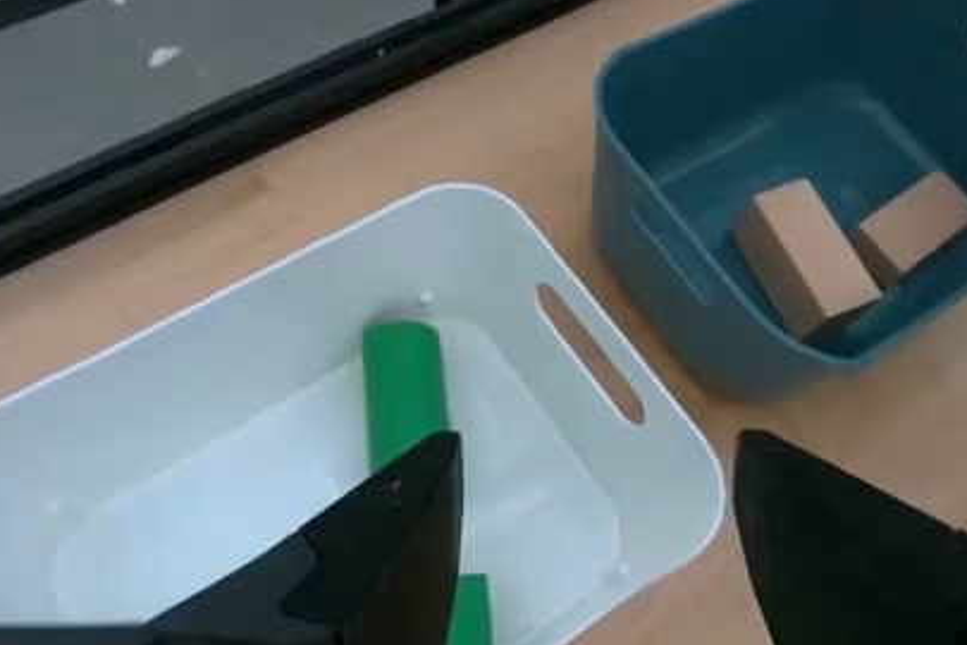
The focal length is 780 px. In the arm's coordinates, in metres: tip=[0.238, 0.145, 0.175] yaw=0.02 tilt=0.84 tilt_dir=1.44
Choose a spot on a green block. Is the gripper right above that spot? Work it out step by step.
Green block: at (471, 641)
Where the gripper would land: (478, 626)
Gap right in the picture ≈ -0.002 m
Gap up in the picture ≈ -0.004 m
Picture right, in the arm's axes = (cos(yaw), sin(yaw)) = (cos(0.02), sin(0.02)) = (1.000, 0.020)
Picture up, in the arm's axes = (-sin(yaw), cos(yaw)) = (-0.020, 1.000)
Move = gap right × picture right + gap up × picture up = -0.002 × (1.000, 0.020) + (-0.004) × (-0.020, 1.000) = (-0.002, -0.004) m
Target = tip + move = (0.238, 0.145) + (-0.002, -0.004) = (0.236, 0.141) m
Distance to move = √((-0.002)² + (-0.004)²) = 0.004 m
Lined up (within 0.02 m)? 0.004 < 0.02, so yes
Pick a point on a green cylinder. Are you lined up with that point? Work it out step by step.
Green cylinder: at (402, 342)
Where the gripper would land: (478, 626)
Gap right in the picture ≈ -0.031 m
Gap up in the picture ≈ 0.101 m
Picture right, in the arm's axes = (cos(yaw), sin(yaw)) = (cos(0.02), sin(0.02)) = (1.000, 0.020)
Picture up, in the arm's axes = (-sin(yaw), cos(yaw)) = (-0.020, 1.000)
Move = gap right × picture right + gap up × picture up = -0.031 × (1.000, 0.020) + 0.101 × (-0.020, 1.000) = (-0.033, 0.100) m
Target = tip + move = (0.238, 0.145) + (-0.033, 0.100) = (0.205, 0.245) m
Distance to move = √((-0.033)² + 0.100²) = 0.105 m
Lined up (within 0.02 m)? 0.105 ≥ 0.02, so no
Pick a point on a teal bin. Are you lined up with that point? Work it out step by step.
Teal bin: at (820, 84)
Where the gripper would land: (478, 626)
Gap right in the picture ≈ 0.166 m
Gap up in the picture ≈ 0.261 m
Picture right, in the arm's axes = (cos(yaw), sin(yaw)) = (cos(0.02), sin(0.02)) = (1.000, 0.020)
Picture up, in the arm's axes = (-sin(yaw), cos(yaw)) = (-0.020, 1.000)
Move = gap right × picture right + gap up × picture up = 0.166 × (1.000, 0.020) + 0.261 × (-0.020, 1.000) = (0.161, 0.264) m
Target = tip + move = (0.238, 0.145) + (0.161, 0.264) = (0.399, 0.409) m
Distance to move = √(0.161² + 0.264²) = 0.309 m
Lined up (within 0.02 m)? 0.309 ≥ 0.02, so no
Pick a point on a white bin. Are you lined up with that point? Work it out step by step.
White bin: at (99, 493)
Where the gripper would land: (478, 626)
Gap right in the picture ≈ -0.131 m
Gap up in the picture ≈ 0.044 m
Picture right, in the arm's axes = (cos(yaw), sin(yaw)) = (cos(0.02), sin(0.02)) = (1.000, 0.020)
Picture up, in the arm's axes = (-sin(yaw), cos(yaw)) = (-0.020, 1.000)
Move = gap right × picture right + gap up × picture up = -0.131 × (1.000, 0.020) + 0.044 × (-0.020, 1.000) = (-0.132, 0.041) m
Target = tip + move = (0.238, 0.145) + (-0.132, 0.041) = (0.106, 0.186) m
Distance to move = √((-0.132)² + 0.041²) = 0.138 m
Lined up (within 0.02 m)? 0.138 ≥ 0.02, so no
